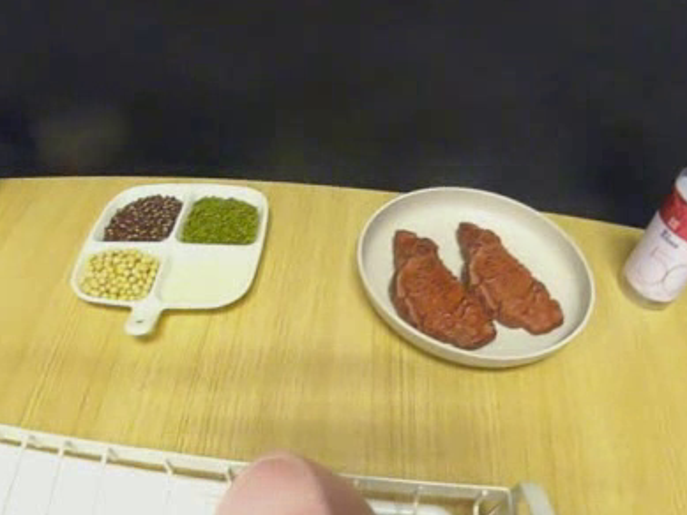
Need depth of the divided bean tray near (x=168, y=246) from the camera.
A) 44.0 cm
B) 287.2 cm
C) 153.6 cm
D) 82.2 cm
A

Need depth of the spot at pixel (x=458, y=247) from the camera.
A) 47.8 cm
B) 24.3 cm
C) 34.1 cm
A

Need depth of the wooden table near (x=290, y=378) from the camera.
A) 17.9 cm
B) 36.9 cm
B

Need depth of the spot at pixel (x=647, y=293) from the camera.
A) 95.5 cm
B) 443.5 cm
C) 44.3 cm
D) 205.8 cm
C

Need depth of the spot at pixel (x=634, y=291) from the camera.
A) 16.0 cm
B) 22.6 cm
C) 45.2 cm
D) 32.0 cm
C

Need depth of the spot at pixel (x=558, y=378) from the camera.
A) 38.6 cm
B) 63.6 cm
A

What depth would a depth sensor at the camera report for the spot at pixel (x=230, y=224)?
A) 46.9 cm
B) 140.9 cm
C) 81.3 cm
A

